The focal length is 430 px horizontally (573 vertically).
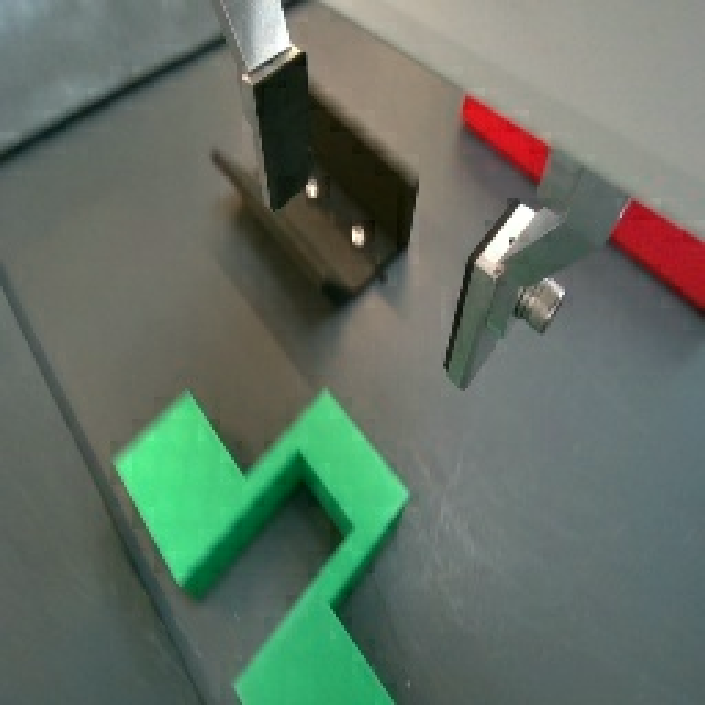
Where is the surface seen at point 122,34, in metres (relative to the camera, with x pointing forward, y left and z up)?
(0.380, 0.198, 0.213)

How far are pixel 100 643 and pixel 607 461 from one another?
0.275 meters

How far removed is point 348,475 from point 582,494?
13.9cm

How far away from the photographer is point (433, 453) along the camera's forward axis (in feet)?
0.832

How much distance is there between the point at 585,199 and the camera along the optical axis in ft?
0.276

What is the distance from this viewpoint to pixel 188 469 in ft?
0.701

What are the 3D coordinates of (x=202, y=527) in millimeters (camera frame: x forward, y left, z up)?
(202, 67, -62)

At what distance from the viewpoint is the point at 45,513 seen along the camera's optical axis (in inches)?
8.13

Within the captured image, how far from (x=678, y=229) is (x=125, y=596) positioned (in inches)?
14.68

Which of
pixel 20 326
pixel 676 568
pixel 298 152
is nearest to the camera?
pixel 298 152

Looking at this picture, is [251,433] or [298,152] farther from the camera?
[251,433]

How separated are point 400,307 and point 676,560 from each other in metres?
0.190

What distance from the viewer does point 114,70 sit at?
1.239 feet

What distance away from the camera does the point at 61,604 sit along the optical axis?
0.185 metres

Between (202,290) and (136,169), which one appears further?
(136,169)

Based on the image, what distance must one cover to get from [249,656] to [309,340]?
5.59 inches

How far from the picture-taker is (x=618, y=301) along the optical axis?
30.5 centimetres

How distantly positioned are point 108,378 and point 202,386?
60mm

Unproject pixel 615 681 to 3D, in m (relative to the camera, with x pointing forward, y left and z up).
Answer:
(0.207, -0.131, -0.120)

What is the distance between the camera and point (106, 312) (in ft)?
0.948

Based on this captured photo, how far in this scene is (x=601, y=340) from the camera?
29.0 centimetres

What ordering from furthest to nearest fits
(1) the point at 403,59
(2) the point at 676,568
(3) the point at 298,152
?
(1) the point at 403,59, (2) the point at 676,568, (3) the point at 298,152

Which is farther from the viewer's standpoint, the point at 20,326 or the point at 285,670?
the point at 20,326
